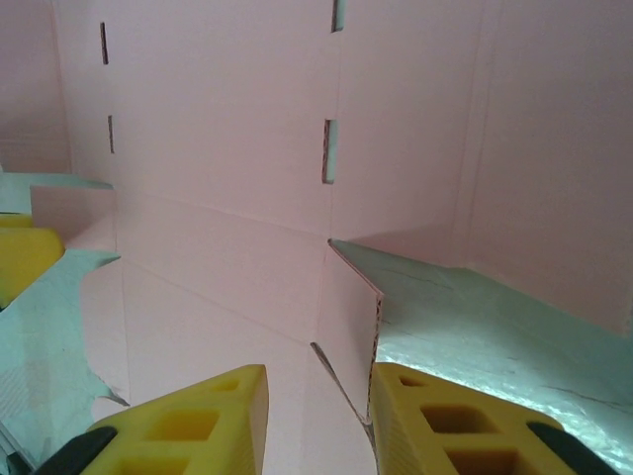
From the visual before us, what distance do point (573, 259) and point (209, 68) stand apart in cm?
14.1

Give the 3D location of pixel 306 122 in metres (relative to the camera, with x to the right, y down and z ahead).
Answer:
(-0.002, -0.039, 0.129)

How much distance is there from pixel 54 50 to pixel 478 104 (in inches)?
10.12

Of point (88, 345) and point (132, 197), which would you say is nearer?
point (132, 197)

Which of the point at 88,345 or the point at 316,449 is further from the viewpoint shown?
the point at 88,345

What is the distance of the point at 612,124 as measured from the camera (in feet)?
0.263

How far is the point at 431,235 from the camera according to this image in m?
0.108

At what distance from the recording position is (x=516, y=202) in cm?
9.4

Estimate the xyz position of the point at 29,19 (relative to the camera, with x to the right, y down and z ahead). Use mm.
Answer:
(-173, -135, 237)

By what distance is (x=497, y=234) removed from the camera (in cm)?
9.7

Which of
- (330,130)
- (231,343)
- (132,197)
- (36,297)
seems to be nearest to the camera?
(330,130)

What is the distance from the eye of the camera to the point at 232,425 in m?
0.064

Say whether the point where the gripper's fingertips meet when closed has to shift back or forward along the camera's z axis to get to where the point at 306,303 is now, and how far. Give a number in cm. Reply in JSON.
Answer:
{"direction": "forward", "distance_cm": 4.8}

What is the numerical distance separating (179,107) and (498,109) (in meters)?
0.131

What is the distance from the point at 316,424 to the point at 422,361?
56mm

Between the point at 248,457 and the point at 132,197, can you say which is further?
the point at 132,197

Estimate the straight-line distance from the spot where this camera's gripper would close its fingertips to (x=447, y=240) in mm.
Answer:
51

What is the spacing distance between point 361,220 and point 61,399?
0.351 meters

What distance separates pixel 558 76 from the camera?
85 mm

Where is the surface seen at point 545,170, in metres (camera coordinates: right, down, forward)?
(0.054, -0.016, 0.089)

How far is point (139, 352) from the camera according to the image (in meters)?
0.230

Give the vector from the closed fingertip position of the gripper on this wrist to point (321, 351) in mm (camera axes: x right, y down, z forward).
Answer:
(2, 6, 47)

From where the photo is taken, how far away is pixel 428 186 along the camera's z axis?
0.106 m

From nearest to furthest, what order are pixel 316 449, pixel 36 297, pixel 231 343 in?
1. pixel 316 449
2. pixel 231 343
3. pixel 36 297

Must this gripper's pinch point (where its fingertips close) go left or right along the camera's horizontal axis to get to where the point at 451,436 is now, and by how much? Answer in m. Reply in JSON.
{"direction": "right", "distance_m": 0.020}

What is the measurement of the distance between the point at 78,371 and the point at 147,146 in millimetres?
211

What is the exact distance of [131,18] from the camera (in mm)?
182
